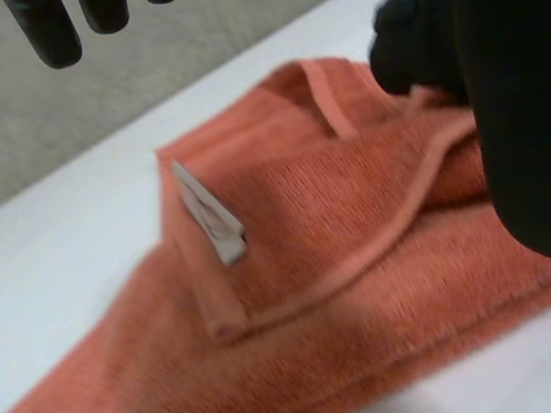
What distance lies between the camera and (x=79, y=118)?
0.595 meters

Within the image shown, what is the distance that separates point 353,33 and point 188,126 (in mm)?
203

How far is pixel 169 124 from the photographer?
558 millimetres

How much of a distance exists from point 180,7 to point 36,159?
10.00 inches

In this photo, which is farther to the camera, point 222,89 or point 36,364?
point 222,89

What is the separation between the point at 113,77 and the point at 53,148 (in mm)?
111

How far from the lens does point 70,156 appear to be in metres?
0.603

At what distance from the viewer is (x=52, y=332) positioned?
323 millimetres

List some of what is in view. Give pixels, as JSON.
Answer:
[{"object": "orange towel", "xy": [361, 251]}]

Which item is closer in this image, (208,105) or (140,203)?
(140,203)

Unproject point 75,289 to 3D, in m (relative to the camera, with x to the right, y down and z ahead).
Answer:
(-0.139, 0.058, 0.353)

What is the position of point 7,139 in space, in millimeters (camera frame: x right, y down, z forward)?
(-305, -77, 563)

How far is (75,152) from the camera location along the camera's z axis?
23.82 inches

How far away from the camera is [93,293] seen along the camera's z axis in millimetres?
339

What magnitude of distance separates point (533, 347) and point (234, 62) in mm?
529

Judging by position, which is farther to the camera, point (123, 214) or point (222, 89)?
point (222, 89)

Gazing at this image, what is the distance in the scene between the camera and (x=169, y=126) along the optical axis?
55.3cm

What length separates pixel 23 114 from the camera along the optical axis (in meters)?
0.564
